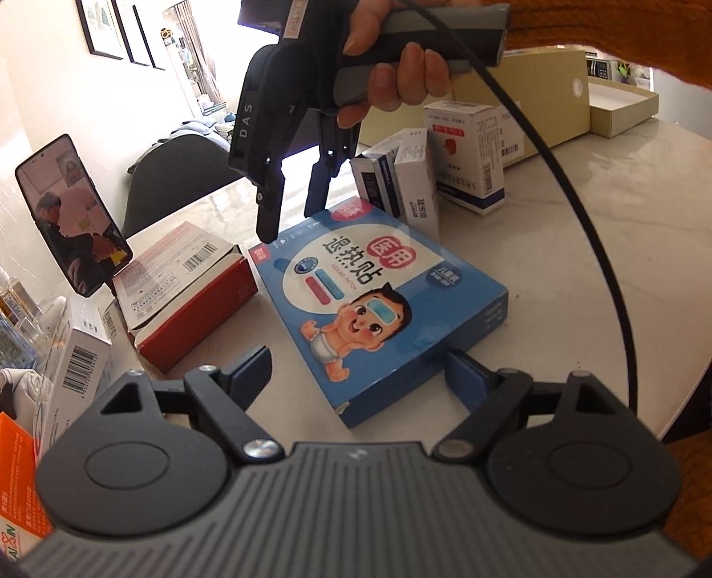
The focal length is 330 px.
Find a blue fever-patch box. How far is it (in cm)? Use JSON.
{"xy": [372, 302], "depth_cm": 17.7}
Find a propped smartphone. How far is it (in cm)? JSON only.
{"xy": [90, 262], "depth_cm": 24.1}
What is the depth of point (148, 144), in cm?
147.5
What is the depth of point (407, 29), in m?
0.144
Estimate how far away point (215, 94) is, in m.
3.769
